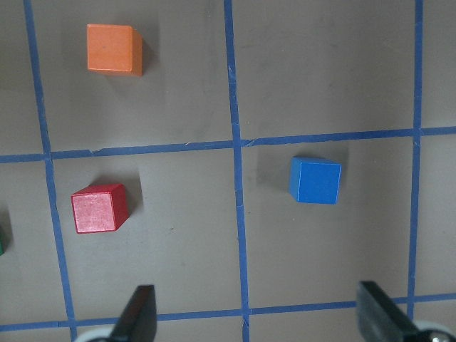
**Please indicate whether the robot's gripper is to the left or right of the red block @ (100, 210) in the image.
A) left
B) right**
B

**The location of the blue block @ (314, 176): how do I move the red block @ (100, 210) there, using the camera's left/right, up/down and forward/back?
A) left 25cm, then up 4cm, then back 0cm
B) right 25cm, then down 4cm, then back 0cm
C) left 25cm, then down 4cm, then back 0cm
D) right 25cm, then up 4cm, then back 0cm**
D

